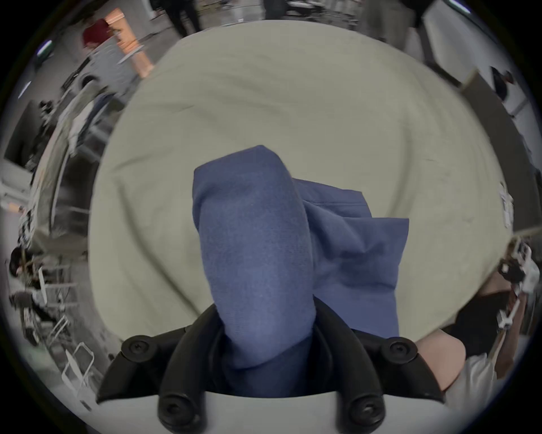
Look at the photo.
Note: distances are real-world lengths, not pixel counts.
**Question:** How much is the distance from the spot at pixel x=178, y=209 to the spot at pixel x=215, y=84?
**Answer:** 26.2 centimeters

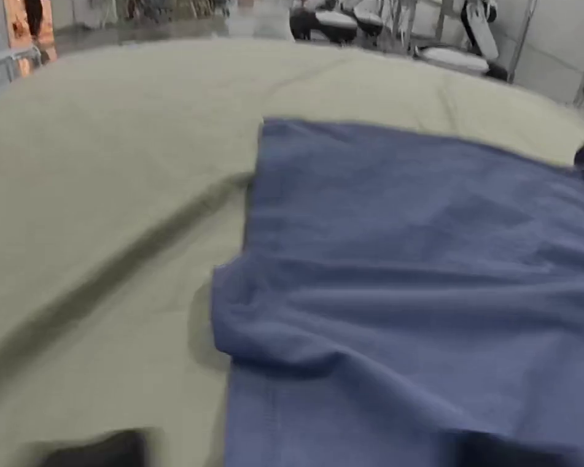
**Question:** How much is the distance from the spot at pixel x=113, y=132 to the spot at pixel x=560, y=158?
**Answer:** 61.3 centimeters

